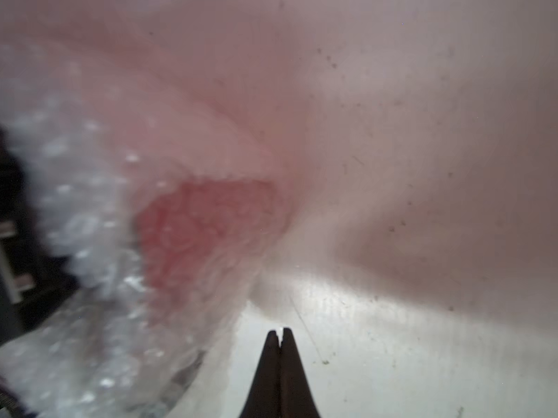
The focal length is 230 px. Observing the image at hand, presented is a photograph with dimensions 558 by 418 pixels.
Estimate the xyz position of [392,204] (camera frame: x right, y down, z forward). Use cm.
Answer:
(5.9, -0.2, 12.0)

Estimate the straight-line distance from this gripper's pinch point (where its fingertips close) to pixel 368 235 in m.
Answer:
0.07

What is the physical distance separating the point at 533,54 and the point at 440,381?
14.8 centimetres

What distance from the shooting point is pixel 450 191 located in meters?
0.11

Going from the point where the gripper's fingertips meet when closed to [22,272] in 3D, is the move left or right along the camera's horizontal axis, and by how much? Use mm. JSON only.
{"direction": "left", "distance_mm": 72}

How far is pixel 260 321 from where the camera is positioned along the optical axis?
16.2cm

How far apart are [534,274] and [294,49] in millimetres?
154

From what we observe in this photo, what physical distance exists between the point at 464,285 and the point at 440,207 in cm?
3.8

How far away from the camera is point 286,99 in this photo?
0.13m

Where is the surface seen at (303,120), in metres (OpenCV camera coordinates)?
(0.014, -0.046, 0.130)

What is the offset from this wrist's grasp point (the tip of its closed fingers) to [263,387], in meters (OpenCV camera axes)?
(-0.007, -0.004, -0.029)

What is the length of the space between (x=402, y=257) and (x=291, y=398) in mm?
89

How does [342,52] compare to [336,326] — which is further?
[336,326]

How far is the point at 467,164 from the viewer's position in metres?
0.11

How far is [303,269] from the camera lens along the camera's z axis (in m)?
0.15

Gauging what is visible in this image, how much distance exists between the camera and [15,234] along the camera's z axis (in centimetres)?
6.2

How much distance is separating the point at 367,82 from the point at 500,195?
0.259 feet

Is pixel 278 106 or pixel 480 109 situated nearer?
pixel 480 109

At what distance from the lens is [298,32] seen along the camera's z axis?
0.13 meters

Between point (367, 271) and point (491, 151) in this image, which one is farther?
point (367, 271)

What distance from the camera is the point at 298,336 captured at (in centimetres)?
15.1

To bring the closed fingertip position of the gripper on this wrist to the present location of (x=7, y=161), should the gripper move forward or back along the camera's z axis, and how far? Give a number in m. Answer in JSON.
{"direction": "back", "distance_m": 0.040}

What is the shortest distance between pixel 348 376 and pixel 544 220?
0.12m

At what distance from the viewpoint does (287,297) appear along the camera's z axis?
152 millimetres

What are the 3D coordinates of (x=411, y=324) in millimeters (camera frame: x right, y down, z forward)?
(71, 58, 124)
